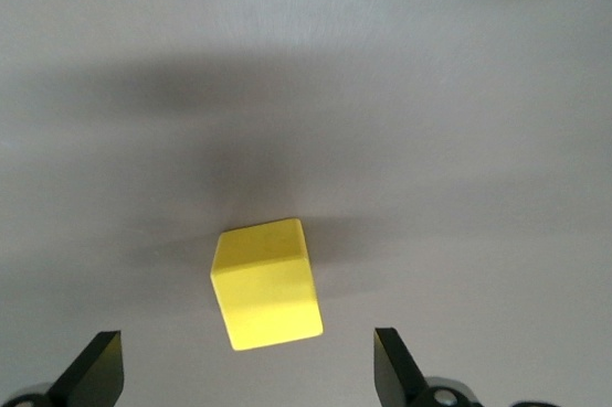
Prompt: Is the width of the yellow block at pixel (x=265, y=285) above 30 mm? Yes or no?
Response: Yes.

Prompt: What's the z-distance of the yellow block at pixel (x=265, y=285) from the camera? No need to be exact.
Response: Its depth is about 22 cm.

